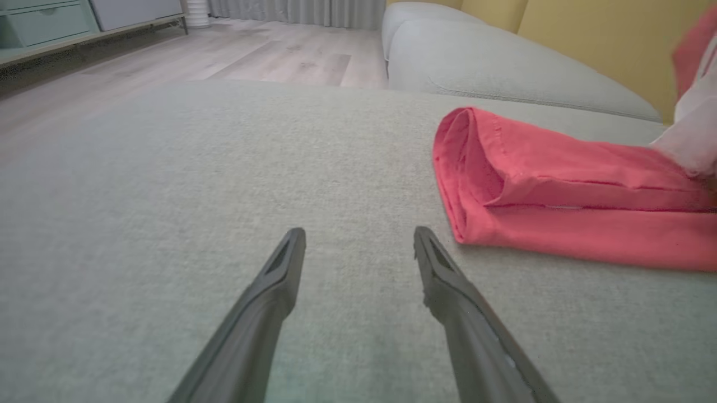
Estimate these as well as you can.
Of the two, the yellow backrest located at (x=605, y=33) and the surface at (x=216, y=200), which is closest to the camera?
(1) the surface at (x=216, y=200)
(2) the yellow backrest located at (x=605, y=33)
(1)
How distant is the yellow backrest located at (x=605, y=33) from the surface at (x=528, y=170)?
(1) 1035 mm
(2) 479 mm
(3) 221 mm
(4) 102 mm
(1)
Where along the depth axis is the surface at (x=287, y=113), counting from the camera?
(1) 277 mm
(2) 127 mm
(1)
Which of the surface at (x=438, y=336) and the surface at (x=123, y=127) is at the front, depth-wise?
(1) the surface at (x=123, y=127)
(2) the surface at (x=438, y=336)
(2)
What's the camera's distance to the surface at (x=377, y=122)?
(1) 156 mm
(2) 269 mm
(2)
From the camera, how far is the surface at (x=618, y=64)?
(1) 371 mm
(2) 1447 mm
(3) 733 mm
(3)
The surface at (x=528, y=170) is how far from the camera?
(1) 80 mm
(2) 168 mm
(2)
